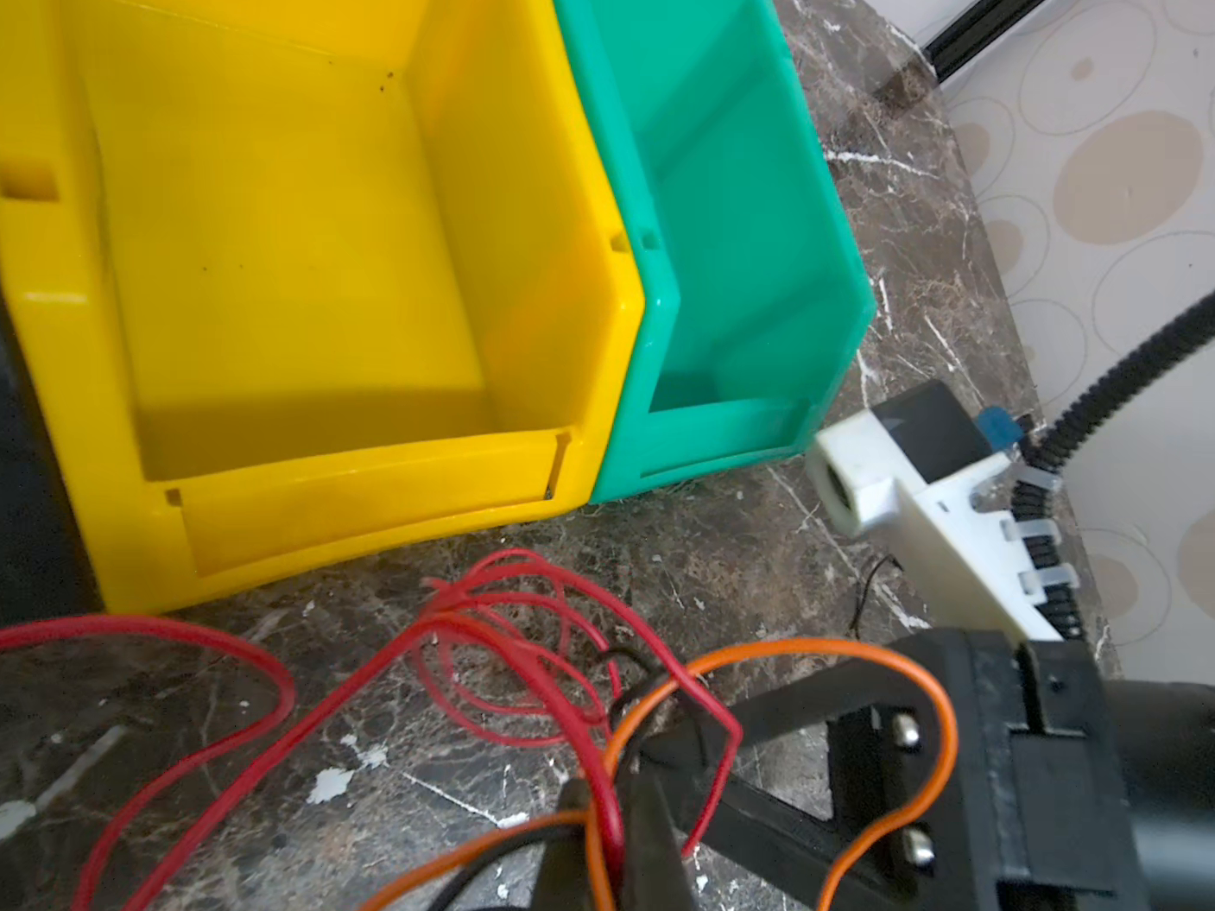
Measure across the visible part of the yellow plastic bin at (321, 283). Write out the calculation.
True size ~ 12.5 cm
Opposite edges: (6, 300), (598, 156)
Apparent size = sqrt((598 - 6)**2 + (300 - 156)**2) = 609 px
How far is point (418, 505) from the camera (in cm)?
14.9
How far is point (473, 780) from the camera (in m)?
0.175
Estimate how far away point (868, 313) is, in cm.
22.6
